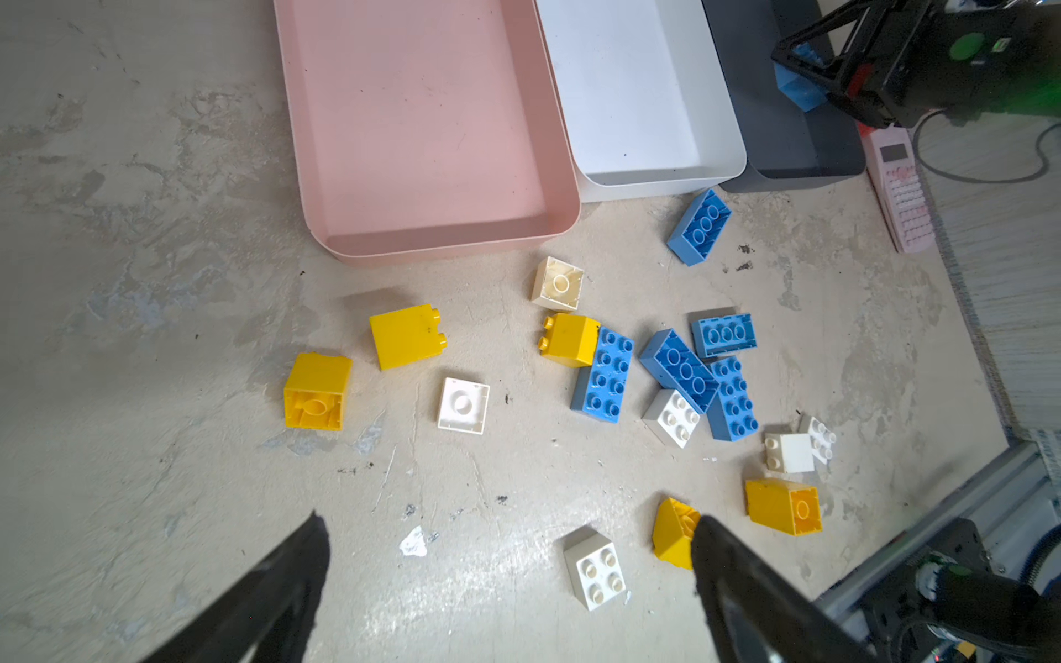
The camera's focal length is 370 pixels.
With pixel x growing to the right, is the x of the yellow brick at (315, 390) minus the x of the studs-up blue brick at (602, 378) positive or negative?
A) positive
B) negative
B) negative

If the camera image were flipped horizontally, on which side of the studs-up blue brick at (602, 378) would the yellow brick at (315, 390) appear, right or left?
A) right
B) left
A) right

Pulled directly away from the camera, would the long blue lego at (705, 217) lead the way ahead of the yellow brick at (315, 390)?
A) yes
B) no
A) yes

